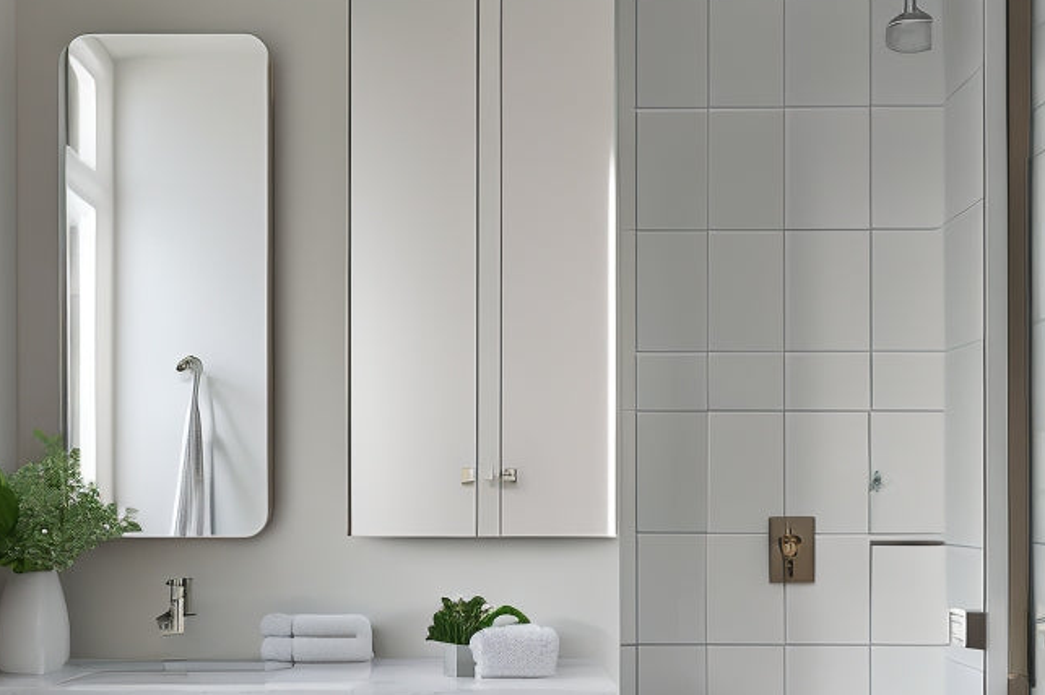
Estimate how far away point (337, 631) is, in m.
2.32
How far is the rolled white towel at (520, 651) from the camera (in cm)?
215.2
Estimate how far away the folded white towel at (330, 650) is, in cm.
230.4
